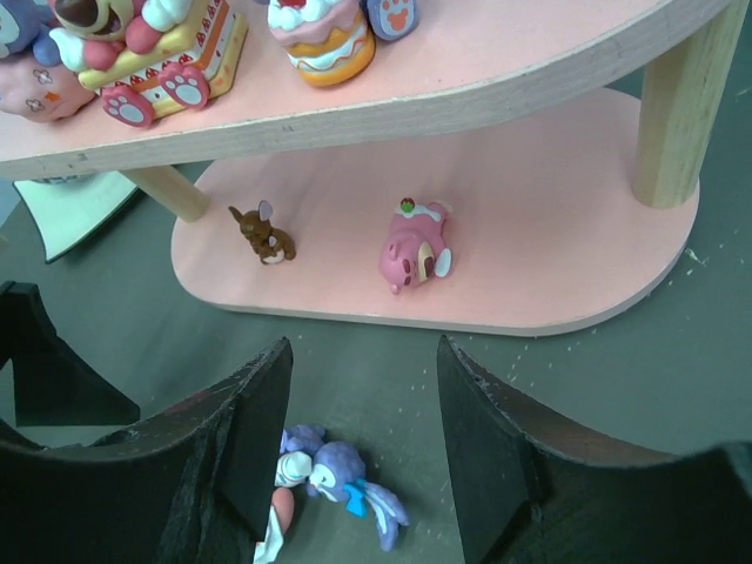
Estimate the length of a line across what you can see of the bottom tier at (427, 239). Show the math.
Physical span: about 33.0 cm
Endpoints: (183, 285), (637, 200)
Span in pixels = sqrt((637 - 183)^2 + (285 - 200)^2) = 462 px
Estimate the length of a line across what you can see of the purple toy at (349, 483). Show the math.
Physical span: about 6.1 cm
Endpoints: (314, 457), (405, 525)
Span in pixels = sqrt((405 - 314)^2 + (525 - 457)^2) = 114 px
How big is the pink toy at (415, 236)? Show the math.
Physical span: about 4.9 cm
Endpoints: (415, 203), (415, 286)
Span in pixels = 286 - 203 = 83 px
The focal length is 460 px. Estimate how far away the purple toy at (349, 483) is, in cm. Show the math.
Distance = focal length * physical span / span in pixels = 460 * 6.1 / 114 = 24.6 cm
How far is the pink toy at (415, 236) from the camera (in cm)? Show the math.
Distance = focal length * physical span / span in pixels = 460 * 4.9 / 83 = 27.2 cm
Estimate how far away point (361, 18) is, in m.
0.124
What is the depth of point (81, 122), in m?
0.194
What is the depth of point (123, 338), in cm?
42.0
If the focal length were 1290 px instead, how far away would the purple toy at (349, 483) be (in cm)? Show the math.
Distance = focal length * physical span / span in pixels = 1290 * 6.1 / 114 = 69.0 cm
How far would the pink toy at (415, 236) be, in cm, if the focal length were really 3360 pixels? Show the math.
Distance = focal length * physical span / span in pixels = 3360 * 4.9 / 83 = 198.4 cm
